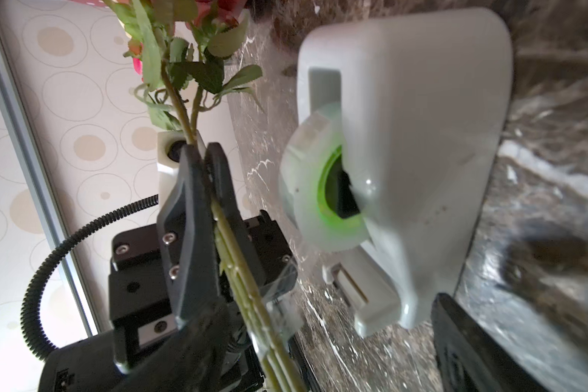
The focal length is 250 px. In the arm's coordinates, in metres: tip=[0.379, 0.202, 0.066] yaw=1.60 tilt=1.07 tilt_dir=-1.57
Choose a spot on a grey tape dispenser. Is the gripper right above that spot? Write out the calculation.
Grey tape dispenser: pixel (420, 135)
Spot straight below the gripper: (389, 278)
Error right in the image: about 0.010 m
Error up in the image: about 0.064 m
Image right, in the arm's axes = (cos(yaw), sin(yaw)) = (cos(1.60), sin(1.60)) = (-0.029, 1.000)
Image up, in the arm's axes = (-sin(yaw), cos(yaw)) = (-1.000, -0.029)
Move = error right * image right + error up * image up = 0.010 * (-0.029, 1.000) + 0.064 * (-1.000, -0.029) = (-0.064, 0.008) m
New position = tip + move = (0.379, 0.202) + (-0.064, 0.008) = (0.315, 0.210) m
Distance to move = sqrt((-0.064)^2 + 0.008^2) = 0.064 m
Lined up (within 0.02 m)? 0.064 >= 0.02, so no
